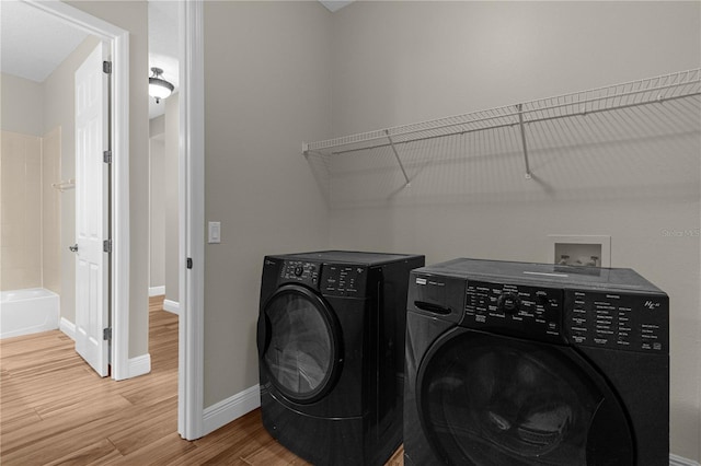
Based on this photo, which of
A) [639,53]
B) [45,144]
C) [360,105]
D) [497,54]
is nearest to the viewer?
[639,53]

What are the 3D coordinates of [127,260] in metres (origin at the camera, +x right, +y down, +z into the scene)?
(-1.57, 0.20, 2.32)

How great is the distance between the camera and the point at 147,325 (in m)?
2.49

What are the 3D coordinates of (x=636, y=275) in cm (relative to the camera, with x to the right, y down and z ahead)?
(104, 15, 120)

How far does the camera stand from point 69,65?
3.23 metres

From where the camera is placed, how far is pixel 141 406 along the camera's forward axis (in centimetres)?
199

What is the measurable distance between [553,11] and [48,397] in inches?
143

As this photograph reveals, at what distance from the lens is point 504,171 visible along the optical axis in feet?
5.78

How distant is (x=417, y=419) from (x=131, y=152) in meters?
2.50

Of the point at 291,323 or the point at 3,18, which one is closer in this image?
the point at 291,323

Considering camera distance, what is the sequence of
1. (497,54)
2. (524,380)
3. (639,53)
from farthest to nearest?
(497,54) → (639,53) → (524,380)

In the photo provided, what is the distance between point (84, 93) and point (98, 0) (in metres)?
0.78

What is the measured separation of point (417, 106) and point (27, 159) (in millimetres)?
4415

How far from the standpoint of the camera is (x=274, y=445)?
1609mm

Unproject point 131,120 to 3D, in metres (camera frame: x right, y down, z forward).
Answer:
(-1.56, -0.80, 2.36)

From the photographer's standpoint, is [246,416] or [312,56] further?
[312,56]

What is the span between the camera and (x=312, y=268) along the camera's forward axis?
4.99 ft

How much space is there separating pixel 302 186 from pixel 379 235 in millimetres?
624

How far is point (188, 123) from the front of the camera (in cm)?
162

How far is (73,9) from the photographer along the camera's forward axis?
2.10m

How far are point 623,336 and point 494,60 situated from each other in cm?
153

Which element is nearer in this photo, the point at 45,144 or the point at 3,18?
the point at 3,18

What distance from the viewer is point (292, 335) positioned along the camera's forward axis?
1.58 m
